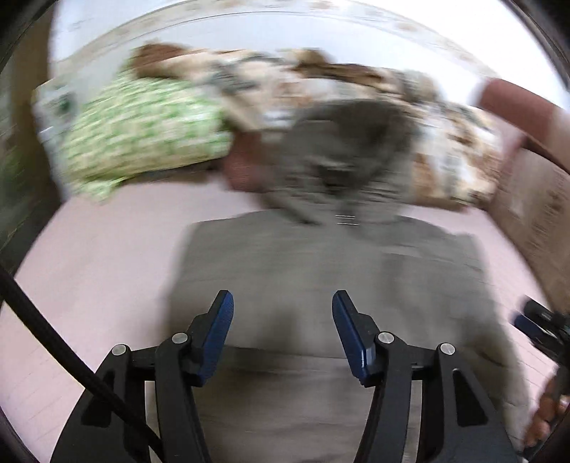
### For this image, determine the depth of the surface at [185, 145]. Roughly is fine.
364 mm

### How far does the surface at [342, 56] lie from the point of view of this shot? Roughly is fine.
526 mm

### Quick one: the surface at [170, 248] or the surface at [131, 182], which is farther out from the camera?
the surface at [131, 182]

